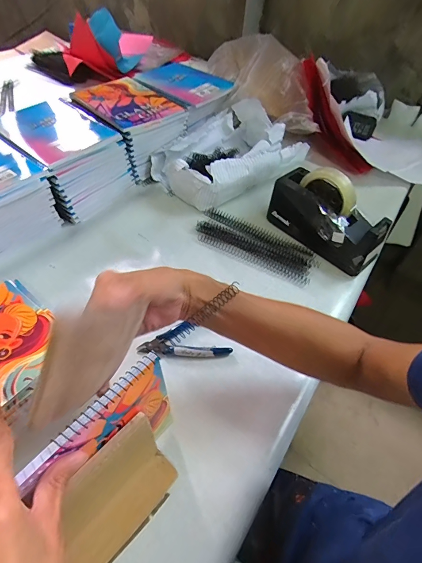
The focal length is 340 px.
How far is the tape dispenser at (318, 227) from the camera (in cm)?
57.2
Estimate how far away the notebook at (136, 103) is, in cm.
68.8
